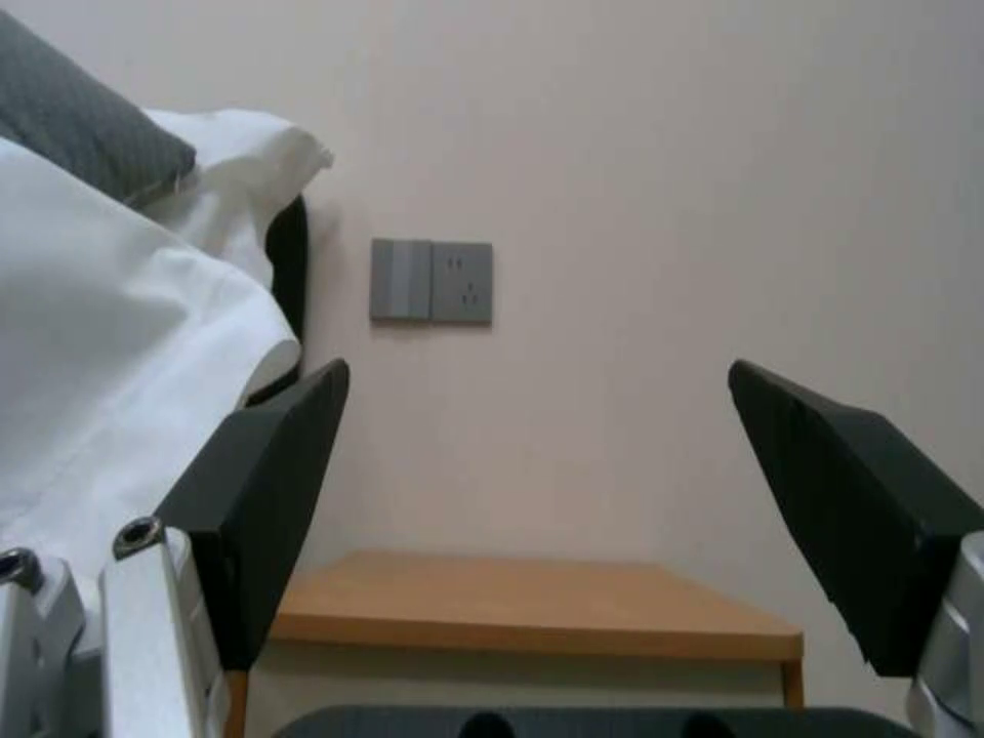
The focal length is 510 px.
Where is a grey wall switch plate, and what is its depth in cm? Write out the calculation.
Position in the image: (459, 264)
Edge pixels: (432, 282), (492, 283)
Span in pixels = sqrt((492 - 432)^2 + (283 - 282)^2) = 60 px
Actual span: about 8.8 cm
Depth = focal length * actual span / span in pixels = 510 * 8.8 / 60 = 74.8 cm
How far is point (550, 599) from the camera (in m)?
0.416
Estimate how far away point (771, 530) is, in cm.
69.9
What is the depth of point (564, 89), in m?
0.772
